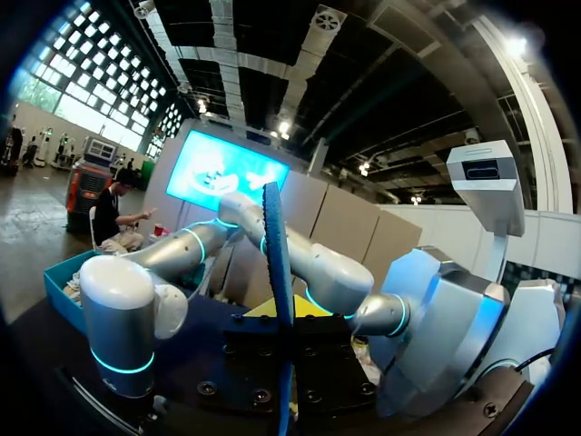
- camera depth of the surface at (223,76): 446.3 centimeters
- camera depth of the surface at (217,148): 157.6 centimeters
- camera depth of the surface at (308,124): 621.0 centimeters
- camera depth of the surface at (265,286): 218.6 centimeters
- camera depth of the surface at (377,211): 228.7 centimeters
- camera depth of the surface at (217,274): 209.5 centimeters
